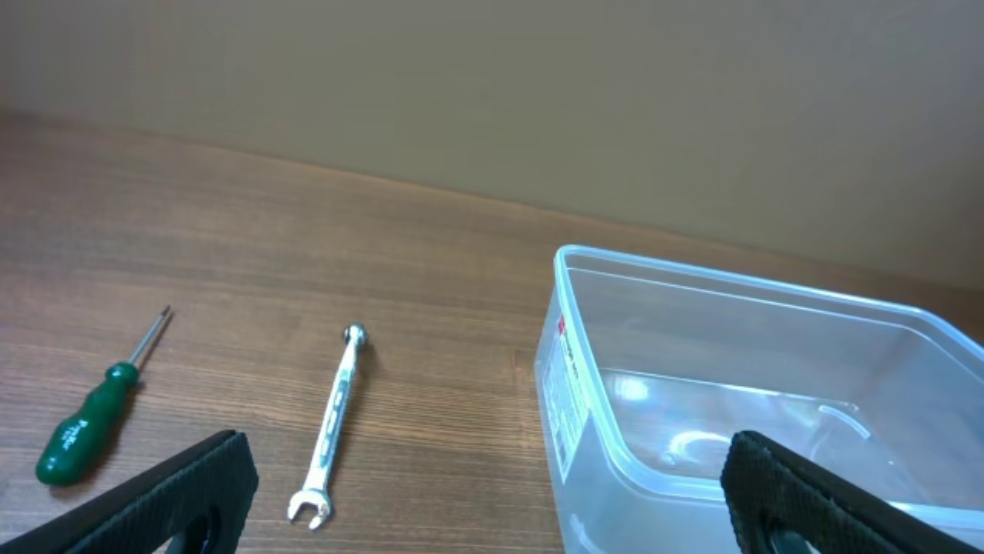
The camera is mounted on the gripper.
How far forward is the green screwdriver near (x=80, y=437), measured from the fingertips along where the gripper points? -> about 0.110 m
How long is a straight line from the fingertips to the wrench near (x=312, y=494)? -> about 0.191 m
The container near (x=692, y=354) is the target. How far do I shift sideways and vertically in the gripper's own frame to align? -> right: 0.152 m, down: 0.148 m
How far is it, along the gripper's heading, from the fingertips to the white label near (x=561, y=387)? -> about 0.151 m
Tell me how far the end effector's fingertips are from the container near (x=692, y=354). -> about 0.325 m
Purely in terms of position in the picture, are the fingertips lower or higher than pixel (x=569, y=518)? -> higher
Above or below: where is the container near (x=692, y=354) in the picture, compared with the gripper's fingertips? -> above
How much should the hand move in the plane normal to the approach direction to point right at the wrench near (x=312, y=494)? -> left: 0.089 m, down: 0.133 m
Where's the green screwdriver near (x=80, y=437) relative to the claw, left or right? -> left
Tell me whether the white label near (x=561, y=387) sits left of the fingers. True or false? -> false
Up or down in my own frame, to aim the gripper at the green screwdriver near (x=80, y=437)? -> down
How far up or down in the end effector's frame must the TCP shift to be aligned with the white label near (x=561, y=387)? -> down: 0.103 m
